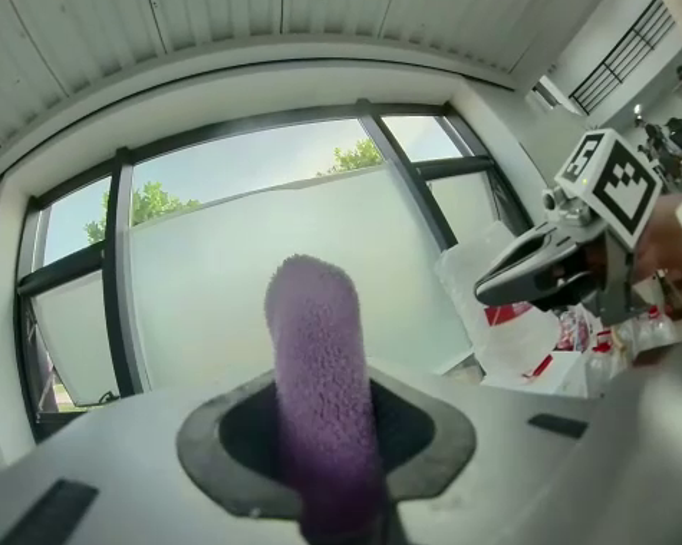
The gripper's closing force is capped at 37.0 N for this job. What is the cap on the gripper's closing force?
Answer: 37.0 N
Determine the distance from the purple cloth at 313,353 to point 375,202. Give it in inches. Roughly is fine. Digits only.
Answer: 48
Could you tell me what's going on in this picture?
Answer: A fuzzy purple item pokes up in front of the camera in a room with large, partly frosted windows, while a device carrying a black-and-white marker cube is at the right near some bottles.
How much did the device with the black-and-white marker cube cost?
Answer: The photo can't tell me what that device cost.
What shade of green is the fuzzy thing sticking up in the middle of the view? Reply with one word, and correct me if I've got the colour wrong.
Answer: Purple
